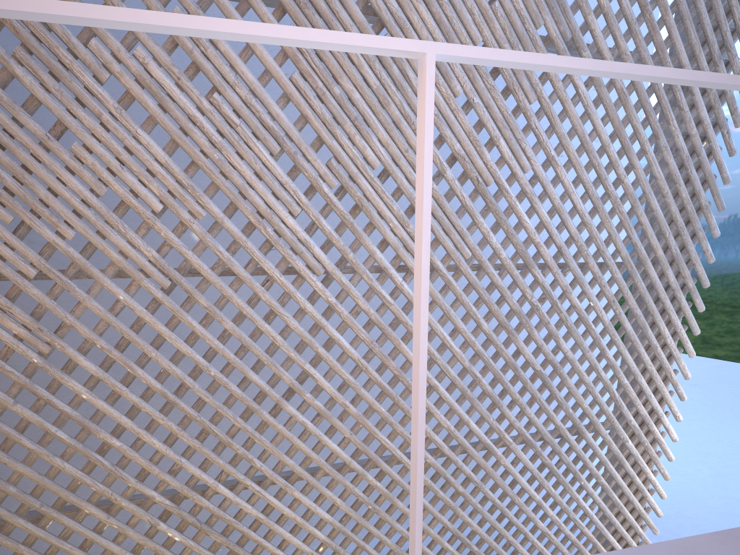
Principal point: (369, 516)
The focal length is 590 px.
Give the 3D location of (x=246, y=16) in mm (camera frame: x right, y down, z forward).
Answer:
(-568, -2304, 2743)

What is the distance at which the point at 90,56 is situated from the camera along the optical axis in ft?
5.30

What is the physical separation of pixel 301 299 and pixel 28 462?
1.07m

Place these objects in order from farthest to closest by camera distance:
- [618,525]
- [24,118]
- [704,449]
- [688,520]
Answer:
1. [704,449]
2. [688,520]
3. [618,525]
4. [24,118]

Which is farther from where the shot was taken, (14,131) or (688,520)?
(688,520)

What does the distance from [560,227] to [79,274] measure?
6.21 feet

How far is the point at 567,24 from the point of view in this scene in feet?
7.10

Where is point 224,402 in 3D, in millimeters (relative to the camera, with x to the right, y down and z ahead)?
(-532, -415, 2173)

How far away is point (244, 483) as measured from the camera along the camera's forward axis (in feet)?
7.36

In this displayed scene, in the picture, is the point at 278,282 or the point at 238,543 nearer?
the point at 278,282

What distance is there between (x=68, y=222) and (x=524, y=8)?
172 centimetres

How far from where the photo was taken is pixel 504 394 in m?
2.69

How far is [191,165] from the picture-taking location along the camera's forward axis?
186 cm

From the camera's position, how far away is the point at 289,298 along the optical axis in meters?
2.13

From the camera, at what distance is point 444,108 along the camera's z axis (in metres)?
2.07

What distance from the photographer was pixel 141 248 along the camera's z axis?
183 centimetres

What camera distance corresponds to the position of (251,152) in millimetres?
1864

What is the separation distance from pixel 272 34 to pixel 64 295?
9.70 feet

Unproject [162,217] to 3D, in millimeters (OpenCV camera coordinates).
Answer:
(-1020, -1471, 2928)

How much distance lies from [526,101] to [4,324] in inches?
77.1

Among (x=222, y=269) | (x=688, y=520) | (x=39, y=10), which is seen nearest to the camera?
(x=39, y=10)

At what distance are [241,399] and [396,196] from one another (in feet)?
3.05

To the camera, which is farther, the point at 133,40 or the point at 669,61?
the point at 669,61
